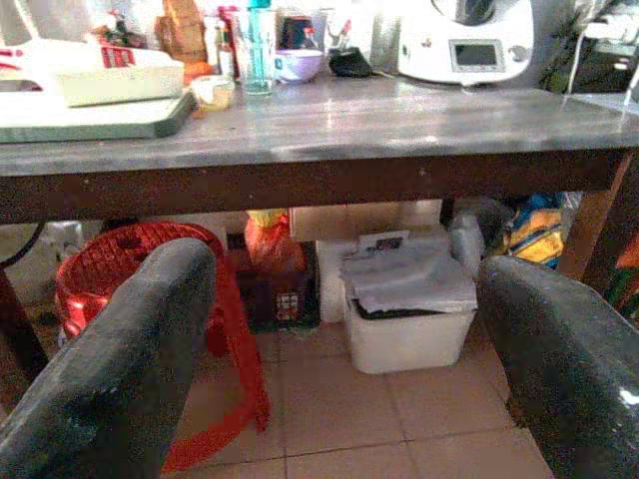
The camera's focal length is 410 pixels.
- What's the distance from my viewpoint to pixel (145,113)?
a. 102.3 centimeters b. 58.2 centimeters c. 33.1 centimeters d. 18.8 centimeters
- b
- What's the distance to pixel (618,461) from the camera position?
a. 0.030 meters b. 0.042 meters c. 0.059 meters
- c
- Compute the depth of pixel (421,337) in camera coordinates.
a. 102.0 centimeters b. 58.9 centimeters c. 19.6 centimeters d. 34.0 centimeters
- a
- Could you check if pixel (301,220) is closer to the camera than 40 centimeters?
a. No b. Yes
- a
